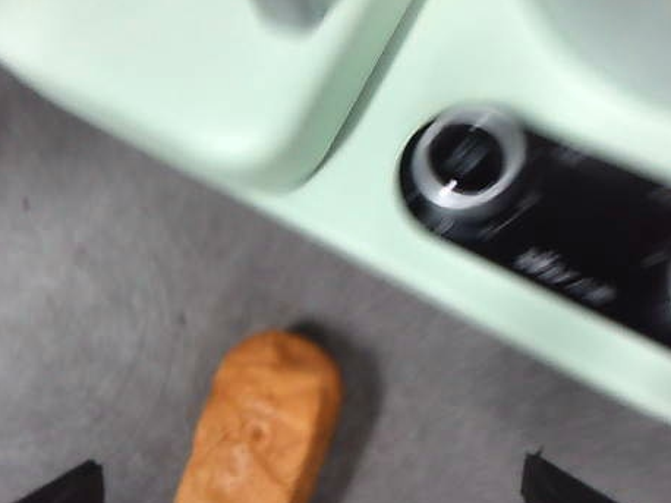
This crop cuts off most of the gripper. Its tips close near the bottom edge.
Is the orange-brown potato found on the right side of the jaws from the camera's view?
nope

